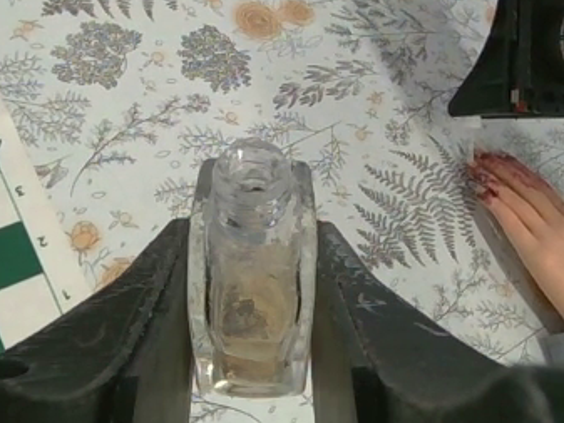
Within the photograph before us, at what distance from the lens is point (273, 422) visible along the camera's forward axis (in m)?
0.456

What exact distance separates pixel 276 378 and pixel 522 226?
45.8cm

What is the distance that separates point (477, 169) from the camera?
57.9 centimetres

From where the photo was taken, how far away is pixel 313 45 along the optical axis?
0.594m

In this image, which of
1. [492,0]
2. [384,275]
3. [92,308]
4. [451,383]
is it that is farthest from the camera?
[492,0]

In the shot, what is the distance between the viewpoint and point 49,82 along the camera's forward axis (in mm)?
493

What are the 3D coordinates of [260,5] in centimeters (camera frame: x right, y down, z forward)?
(-1.8, -17.3, 59.1)

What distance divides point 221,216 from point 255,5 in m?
0.502

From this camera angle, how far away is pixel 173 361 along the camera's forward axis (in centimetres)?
9.9

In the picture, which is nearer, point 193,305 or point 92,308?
point 92,308

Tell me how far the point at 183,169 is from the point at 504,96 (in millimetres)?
237

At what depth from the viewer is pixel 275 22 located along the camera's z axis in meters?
0.589

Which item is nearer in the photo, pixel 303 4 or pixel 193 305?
pixel 193 305

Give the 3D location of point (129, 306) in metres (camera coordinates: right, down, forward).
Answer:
(-0.020, 0.012, 0.096)

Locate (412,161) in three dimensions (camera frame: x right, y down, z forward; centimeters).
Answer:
(10.4, -4.1, 58.0)

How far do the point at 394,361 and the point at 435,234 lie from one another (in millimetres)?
490

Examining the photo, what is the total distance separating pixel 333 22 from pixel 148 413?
0.568m

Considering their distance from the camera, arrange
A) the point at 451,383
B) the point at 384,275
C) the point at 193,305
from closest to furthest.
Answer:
1. the point at 451,383
2. the point at 193,305
3. the point at 384,275

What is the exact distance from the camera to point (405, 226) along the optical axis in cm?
55.1

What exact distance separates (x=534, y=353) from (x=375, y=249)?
0.142 m

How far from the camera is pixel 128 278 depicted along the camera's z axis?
0.355 ft

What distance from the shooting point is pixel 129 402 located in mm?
69

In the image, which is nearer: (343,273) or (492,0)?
(343,273)
